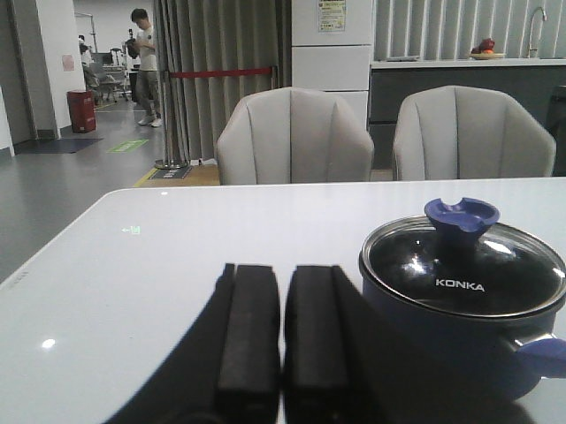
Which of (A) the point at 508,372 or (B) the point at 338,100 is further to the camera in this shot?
(B) the point at 338,100

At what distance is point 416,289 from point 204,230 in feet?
1.39

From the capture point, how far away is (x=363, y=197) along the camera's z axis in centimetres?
84.1

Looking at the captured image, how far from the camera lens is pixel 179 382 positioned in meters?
0.08

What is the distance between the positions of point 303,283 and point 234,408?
35 millimetres

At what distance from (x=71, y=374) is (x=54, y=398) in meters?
0.03

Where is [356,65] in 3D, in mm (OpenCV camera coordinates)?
(539, -933, 3206)

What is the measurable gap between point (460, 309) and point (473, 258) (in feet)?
0.19

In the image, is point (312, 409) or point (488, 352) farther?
point (488, 352)

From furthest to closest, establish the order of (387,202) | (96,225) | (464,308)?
(387,202) > (96,225) > (464,308)

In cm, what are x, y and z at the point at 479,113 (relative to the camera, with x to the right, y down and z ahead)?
(61.8, -24.9, 137.6)

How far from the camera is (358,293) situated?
103mm

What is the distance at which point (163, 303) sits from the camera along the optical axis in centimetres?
49.8

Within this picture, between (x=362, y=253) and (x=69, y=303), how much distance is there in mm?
340

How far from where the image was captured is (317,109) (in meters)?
1.39

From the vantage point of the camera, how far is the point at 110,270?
0.57 metres

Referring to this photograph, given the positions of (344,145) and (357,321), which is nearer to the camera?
(357,321)

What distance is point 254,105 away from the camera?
137.5 centimetres

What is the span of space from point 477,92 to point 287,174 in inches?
25.99

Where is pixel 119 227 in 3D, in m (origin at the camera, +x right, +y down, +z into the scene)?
(-0.268, 0.058, 0.712)

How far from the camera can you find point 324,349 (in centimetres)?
8.6

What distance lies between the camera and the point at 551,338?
295mm

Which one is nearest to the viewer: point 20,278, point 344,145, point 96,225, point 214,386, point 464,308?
point 214,386
